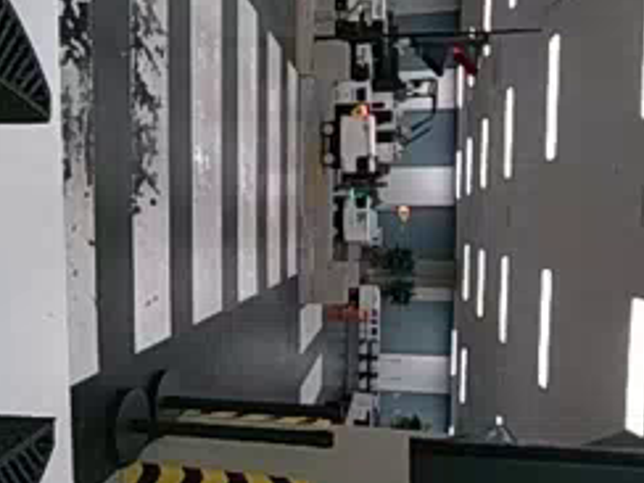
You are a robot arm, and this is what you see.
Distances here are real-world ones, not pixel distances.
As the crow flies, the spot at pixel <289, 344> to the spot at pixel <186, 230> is 331.7 cm.
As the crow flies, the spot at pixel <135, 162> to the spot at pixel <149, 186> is 17.2 cm.
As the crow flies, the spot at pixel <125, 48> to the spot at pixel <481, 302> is 905.3 cm.
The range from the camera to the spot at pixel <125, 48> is 236.6 cm.
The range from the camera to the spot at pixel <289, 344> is 615.2 cm.
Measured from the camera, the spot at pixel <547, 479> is 147.4 cm away.
